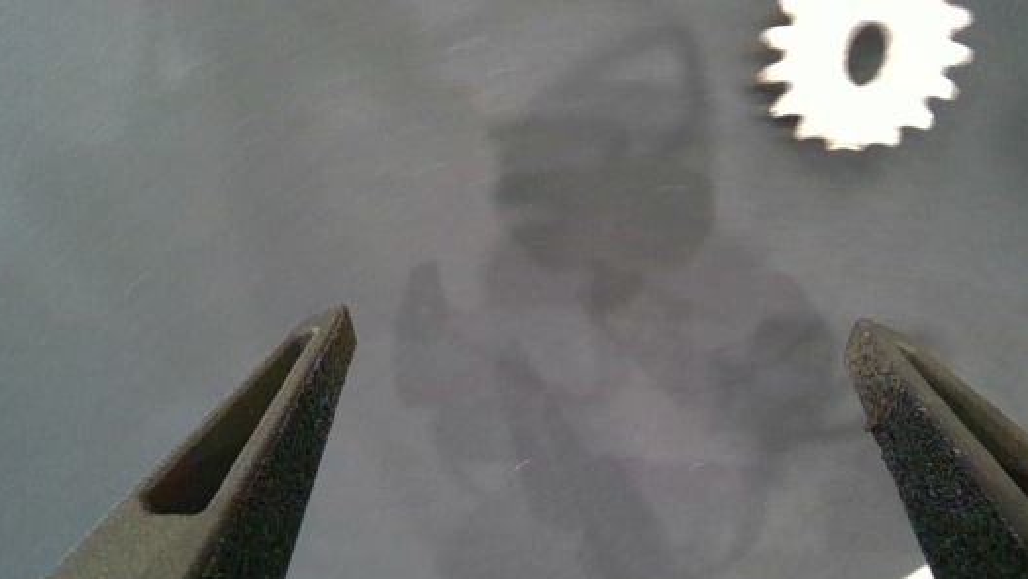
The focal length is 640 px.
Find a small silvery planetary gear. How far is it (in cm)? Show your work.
Pixel: (854, 116)
Edge pixels: (760, 75), (944, 75)
Span in the image = 944 - 760 = 184 px
Actual span ~ 4.3 cm
Distance = focal length * actual span / span in the image = 640 * 4.3 / 184 = 15.0 cm
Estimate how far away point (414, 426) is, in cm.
20.5
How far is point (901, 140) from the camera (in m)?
0.176
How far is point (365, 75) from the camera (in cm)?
17.2
